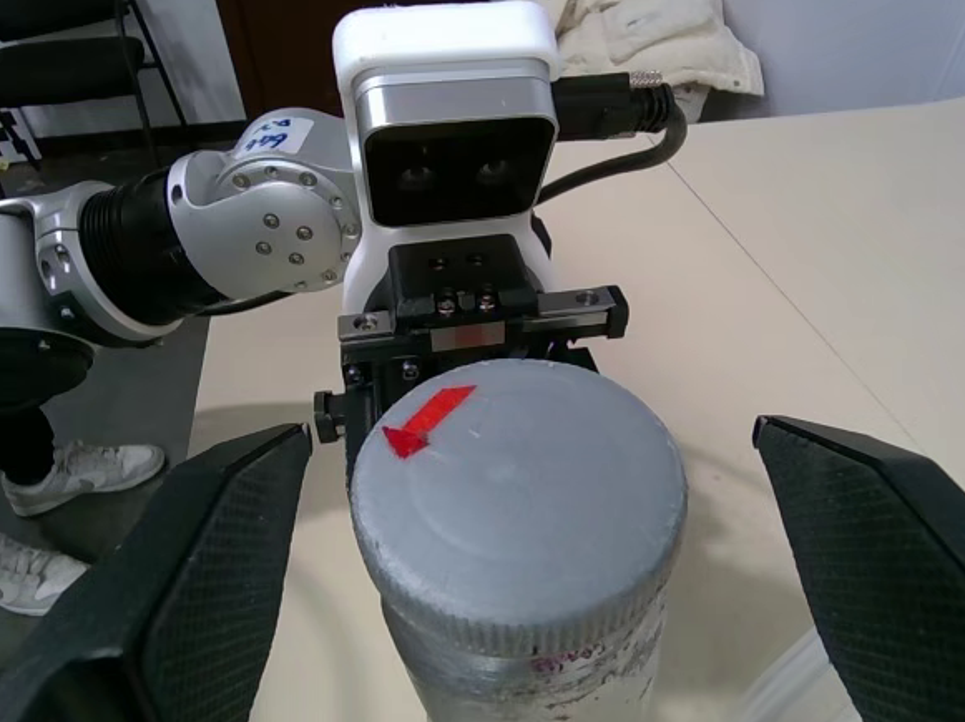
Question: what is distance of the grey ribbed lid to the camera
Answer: 0.079 m

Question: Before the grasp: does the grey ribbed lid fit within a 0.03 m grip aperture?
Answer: no

